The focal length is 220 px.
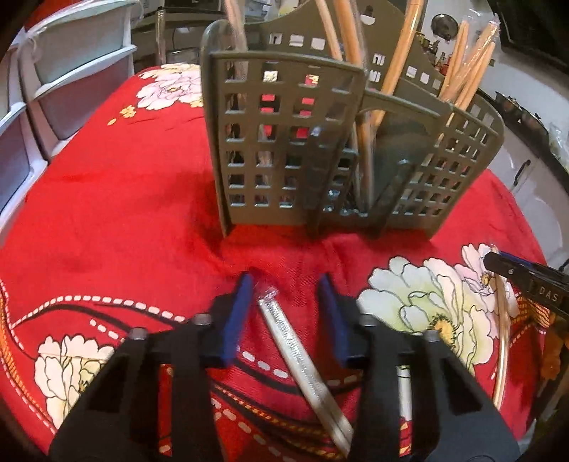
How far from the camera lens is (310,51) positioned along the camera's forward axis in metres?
0.110

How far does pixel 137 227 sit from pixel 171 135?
0.128 m

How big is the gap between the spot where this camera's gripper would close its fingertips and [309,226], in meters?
0.041

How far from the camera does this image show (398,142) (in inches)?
3.97

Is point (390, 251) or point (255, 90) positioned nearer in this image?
point (255, 90)

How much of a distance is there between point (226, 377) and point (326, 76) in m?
0.138

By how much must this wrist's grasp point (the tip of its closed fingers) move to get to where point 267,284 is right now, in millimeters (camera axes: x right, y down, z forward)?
(-9, -4, -14)

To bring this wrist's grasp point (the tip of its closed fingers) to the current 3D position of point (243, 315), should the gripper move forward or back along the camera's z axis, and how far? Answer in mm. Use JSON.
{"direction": "back", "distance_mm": 35}

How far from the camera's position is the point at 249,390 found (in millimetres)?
81

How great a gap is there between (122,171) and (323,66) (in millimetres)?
191

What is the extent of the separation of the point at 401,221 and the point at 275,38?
15.7 cm

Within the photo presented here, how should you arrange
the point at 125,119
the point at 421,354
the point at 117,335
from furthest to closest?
the point at 125,119, the point at 117,335, the point at 421,354

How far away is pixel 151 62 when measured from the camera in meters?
0.454

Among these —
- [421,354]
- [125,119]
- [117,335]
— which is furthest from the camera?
[125,119]

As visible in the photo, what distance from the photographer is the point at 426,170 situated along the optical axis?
0.357 feet

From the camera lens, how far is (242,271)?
0.118m

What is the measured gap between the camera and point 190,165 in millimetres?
172

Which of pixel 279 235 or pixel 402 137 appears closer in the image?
pixel 402 137

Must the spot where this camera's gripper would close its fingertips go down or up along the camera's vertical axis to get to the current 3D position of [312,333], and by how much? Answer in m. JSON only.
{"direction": "down", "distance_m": 0.019}

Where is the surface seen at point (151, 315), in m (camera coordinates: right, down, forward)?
(-0.072, 0.048, 0.096)

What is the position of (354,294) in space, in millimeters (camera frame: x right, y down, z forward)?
(40, 38, 115)

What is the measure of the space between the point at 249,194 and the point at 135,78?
484 mm

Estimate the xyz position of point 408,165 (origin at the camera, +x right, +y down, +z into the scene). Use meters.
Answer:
(0.070, -0.035, 0.107)

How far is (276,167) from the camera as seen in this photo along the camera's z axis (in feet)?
0.351

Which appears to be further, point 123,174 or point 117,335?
point 123,174

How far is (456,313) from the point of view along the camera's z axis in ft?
0.376

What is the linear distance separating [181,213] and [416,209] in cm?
16.6
